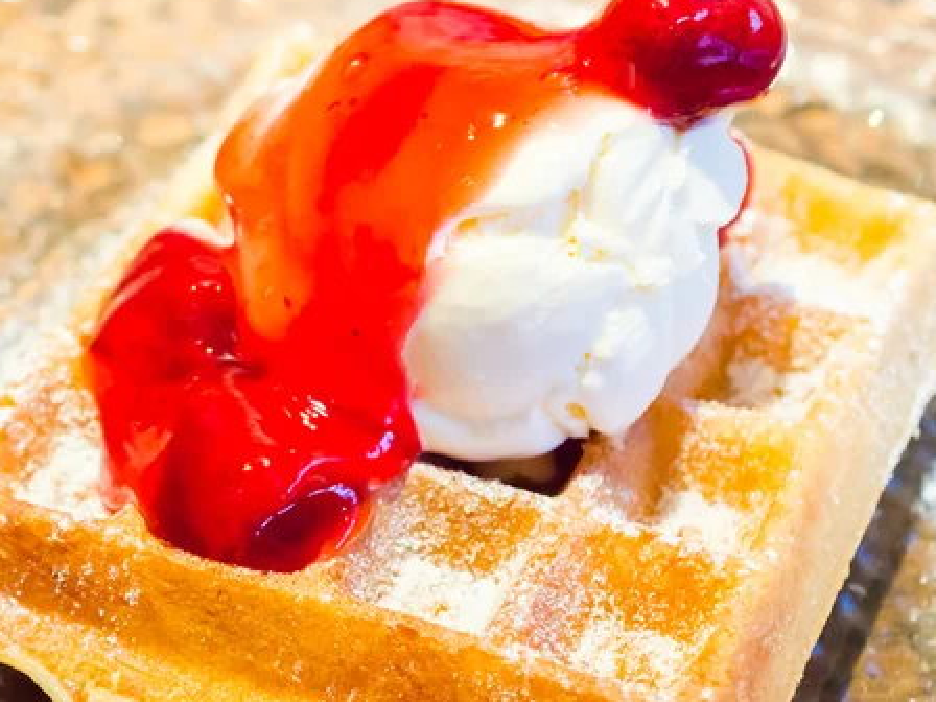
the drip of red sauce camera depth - 24.2 cm
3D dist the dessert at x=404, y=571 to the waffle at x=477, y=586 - 0.8 cm
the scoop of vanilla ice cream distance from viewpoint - 23.6 cm
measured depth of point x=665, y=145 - 23.9 cm
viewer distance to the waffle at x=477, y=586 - 24.3 cm
